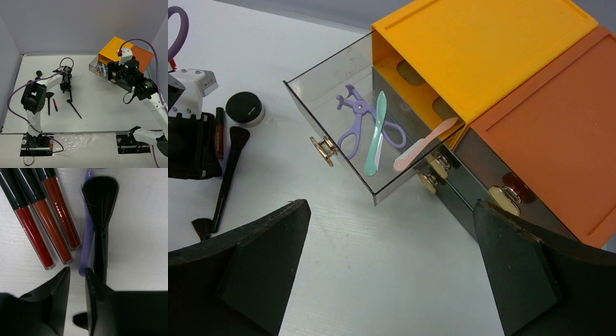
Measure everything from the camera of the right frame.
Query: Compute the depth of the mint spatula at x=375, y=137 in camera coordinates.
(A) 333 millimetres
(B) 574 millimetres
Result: (A)
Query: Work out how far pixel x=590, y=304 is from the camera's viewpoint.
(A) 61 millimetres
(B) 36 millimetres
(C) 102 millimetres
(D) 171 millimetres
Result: (A)
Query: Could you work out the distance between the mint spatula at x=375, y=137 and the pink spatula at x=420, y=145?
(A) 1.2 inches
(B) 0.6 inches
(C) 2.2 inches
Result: (C)
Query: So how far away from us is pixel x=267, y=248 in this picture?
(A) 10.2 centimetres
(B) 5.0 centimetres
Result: (A)
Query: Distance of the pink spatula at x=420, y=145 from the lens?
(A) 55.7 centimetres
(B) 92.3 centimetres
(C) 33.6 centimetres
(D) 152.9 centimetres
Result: (C)
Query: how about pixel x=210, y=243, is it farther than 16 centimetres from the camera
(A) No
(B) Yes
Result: (A)
